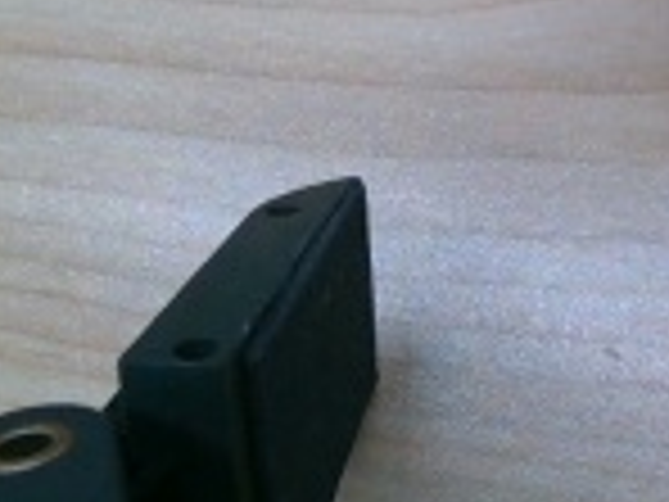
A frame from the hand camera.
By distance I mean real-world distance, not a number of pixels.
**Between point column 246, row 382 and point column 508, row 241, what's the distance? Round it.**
The 3D distance between point column 246, row 382 and point column 508, row 241 comes to 5 cm.

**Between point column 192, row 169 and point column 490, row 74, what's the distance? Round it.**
The 3D distance between point column 192, row 169 and point column 490, row 74 comes to 4 cm.

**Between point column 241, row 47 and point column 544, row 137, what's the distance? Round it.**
The 3D distance between point column 241, row 47 and point column 544, row 137 comes to 4 cm.

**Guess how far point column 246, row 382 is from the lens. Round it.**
The scene depth at point column 246, row 382 is 7 cm.

